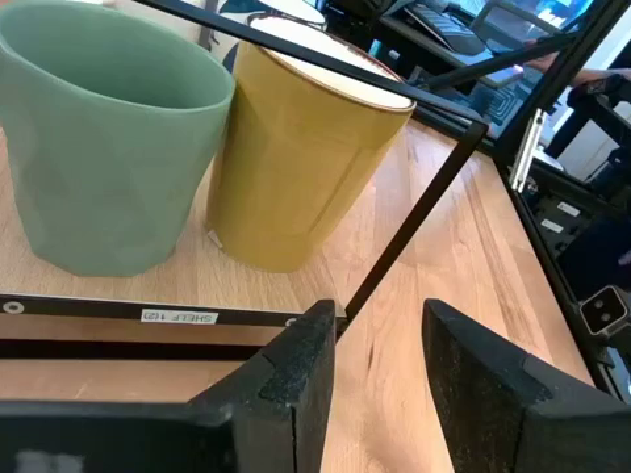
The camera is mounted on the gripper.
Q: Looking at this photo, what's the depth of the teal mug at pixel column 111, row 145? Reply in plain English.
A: Along the camera's viewing axis, the teal mug at pixel column 111, row 145 is 16.3 centimeters out.
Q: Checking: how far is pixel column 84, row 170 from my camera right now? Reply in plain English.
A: Measured from the camera, pixel column 84, row 170 is 17.1 centimeters away.
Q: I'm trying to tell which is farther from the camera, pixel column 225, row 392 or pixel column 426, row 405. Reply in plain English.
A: Ranking pixel column 225, row 392 and pixel column 426, row 405 by depth, the farther comes out as pixel column 426, row 405.
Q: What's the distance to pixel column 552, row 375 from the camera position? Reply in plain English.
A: Pixel column 552, row 375 appears at a camera distance of 6.4 centimeters.
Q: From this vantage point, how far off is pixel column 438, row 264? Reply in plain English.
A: The camera's distance to pixel column 438, row 264 comes out to 42.6 centimeters.
